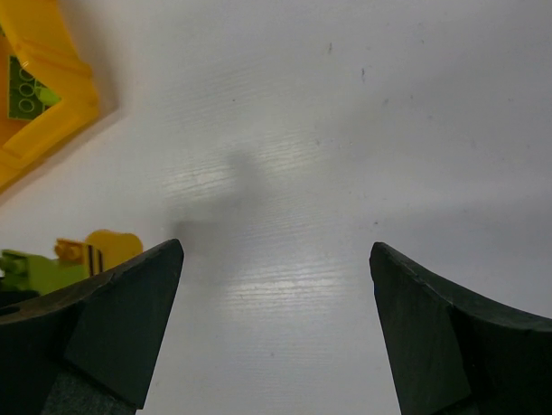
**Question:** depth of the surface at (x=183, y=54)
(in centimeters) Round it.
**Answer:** 33 centimetres.

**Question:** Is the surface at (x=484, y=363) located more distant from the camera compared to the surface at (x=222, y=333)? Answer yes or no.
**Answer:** No.

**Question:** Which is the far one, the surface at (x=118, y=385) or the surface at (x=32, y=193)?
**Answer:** The surface at (x=32, y=193).

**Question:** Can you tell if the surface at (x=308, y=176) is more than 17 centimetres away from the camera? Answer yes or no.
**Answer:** Yes.

